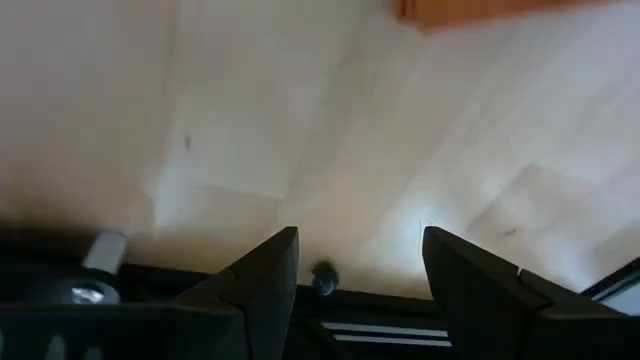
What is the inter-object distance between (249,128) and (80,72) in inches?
1.98

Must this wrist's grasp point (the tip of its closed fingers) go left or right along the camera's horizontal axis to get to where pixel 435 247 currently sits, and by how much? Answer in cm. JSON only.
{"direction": "right", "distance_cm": 2.0}

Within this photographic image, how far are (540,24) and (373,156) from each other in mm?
69

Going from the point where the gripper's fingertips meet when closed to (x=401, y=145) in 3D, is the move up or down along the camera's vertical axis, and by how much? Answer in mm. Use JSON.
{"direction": "up", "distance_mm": 34}

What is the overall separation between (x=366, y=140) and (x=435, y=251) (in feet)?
0.170

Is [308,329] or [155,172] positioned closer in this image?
[155,172]

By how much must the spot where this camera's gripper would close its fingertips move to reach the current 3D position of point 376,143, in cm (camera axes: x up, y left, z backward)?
(3.4, -1.0, -1.5)

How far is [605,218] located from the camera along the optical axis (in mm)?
183

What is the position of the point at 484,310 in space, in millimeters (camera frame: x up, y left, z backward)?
(-26, -33, -65)

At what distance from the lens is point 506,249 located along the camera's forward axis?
190mm

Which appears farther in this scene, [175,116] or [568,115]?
[568,115]

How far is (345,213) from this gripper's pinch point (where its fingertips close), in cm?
3.9

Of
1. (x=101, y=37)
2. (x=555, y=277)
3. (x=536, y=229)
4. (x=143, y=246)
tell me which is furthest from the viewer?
(x=555, y=277)

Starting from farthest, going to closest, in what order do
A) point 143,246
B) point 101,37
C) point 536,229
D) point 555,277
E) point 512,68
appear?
point 555,277 > point 536,229 > point 143,246 > point 512,68 > point 101,37

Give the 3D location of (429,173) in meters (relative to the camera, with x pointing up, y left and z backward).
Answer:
(0.004, -0.046, -0.139)

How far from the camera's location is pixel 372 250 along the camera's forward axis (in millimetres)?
170

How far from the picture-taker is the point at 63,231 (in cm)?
13.1

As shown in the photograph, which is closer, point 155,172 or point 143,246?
point 155,172

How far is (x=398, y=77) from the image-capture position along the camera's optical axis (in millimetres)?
108

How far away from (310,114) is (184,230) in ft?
0.253

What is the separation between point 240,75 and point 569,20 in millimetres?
107

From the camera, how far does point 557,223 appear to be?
17.9 cm

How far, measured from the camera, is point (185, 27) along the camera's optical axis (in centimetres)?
8.9

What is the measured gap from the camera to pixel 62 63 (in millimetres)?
90

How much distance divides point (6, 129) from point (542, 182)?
0.212m

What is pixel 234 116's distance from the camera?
10.9 centimetres

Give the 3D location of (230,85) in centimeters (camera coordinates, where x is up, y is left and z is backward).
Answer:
(3.1, 2.9, -10.1)
